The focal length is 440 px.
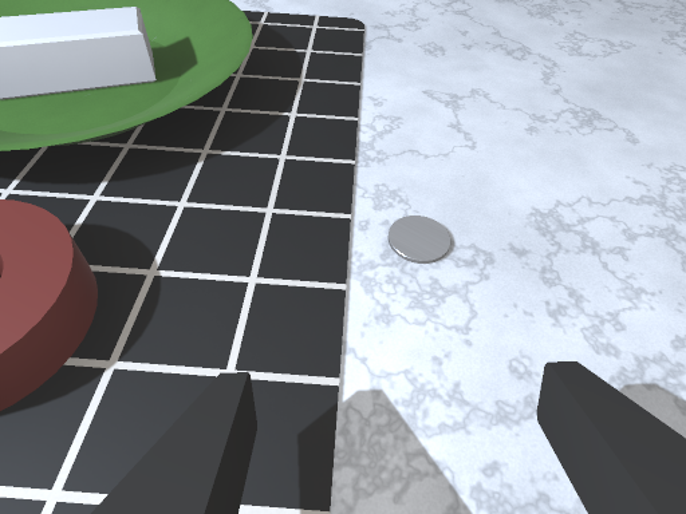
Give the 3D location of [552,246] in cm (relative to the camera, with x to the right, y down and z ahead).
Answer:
(7.8, -0.4, 16.6)

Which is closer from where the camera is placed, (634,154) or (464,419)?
(464,419)

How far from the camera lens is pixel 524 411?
12.4cm

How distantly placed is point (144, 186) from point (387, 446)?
0.439ft

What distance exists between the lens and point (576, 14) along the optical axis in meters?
0.32

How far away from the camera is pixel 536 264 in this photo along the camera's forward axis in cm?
16.0

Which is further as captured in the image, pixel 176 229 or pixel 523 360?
pixel 176 229

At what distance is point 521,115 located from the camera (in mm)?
226

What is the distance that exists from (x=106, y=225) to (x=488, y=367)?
0.14 m

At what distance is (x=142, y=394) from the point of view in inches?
4.79

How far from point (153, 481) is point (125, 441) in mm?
51

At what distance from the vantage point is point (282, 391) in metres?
0.12

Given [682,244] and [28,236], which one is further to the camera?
[682,244]

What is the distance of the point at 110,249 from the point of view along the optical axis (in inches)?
6.10

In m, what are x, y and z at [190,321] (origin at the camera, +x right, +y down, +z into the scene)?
(-0.047, 0.020, 0.137)

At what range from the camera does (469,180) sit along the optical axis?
190mm

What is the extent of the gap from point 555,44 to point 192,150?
0.24 m
